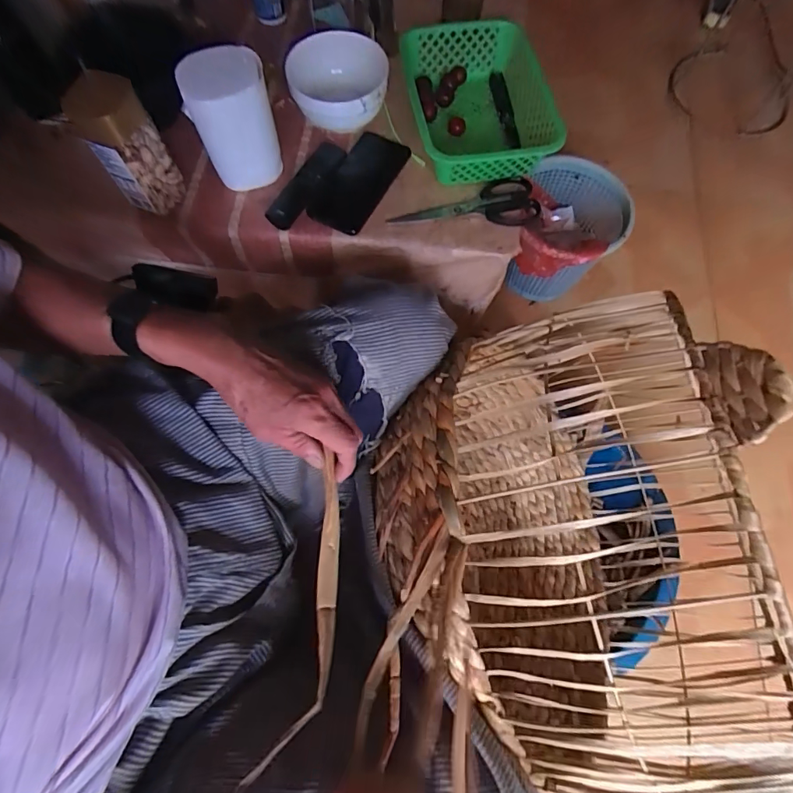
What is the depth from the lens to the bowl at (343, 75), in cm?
62.2
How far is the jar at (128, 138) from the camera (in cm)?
52.7
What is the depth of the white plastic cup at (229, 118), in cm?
56.5
